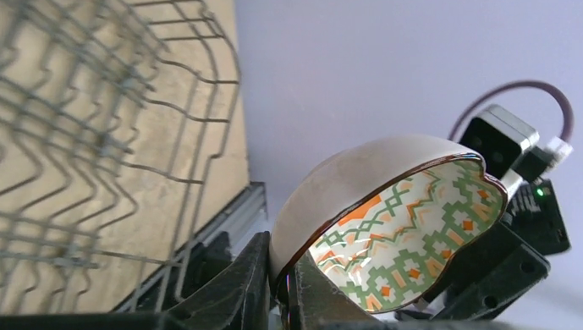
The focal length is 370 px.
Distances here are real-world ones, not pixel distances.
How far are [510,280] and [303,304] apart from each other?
0.732 ft

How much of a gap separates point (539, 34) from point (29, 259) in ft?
2.499

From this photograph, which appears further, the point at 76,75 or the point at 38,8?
the point at 76,75

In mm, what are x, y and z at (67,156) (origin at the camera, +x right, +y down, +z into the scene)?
(-217, -8, 356)

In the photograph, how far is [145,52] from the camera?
17.88 inches

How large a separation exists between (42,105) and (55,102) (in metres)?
0.013

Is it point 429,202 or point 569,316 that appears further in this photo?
point 569,316

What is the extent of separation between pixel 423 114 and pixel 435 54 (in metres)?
0.109

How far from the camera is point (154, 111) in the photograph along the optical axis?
474 millimetres

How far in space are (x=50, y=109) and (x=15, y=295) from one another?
0.166 m

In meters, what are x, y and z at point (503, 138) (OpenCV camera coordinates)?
(0.149, -0.019, 0.252)

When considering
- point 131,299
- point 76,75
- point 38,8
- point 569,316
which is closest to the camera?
point 38,8

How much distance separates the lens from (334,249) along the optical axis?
0.167 meters

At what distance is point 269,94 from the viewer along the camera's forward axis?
769 mm

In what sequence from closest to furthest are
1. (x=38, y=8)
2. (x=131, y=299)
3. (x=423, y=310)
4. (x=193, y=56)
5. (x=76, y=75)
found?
1. (x=423, y=310)
2. (x=38, y=8)
3. (x=76, y=75)
4. (x=131, y=299)
5. (x=193, y=56)

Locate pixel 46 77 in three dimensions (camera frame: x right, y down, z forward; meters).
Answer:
(-0.219, -0.078, 0.331)

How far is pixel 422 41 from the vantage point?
0.656 m

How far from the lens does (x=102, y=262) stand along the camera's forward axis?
402mm

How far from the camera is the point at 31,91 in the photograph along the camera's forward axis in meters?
0.318

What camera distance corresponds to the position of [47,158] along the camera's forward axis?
0.336 meters

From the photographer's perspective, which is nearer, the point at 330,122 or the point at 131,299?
the point at 131,299

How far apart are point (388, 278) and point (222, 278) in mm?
105

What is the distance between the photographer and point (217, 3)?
0.622 meters
